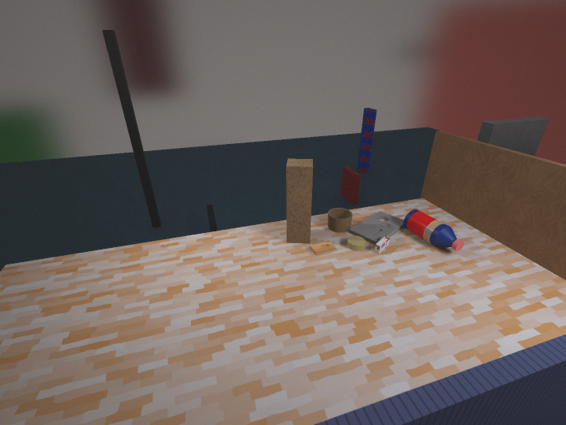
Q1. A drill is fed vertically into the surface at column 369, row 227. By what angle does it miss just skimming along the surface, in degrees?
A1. 90 degrees

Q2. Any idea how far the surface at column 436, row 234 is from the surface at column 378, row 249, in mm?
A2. 166 mm

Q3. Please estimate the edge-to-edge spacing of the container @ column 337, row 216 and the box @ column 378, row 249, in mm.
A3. 113 mm

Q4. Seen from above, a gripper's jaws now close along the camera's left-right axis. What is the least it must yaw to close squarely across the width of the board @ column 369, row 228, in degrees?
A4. 48 degrees

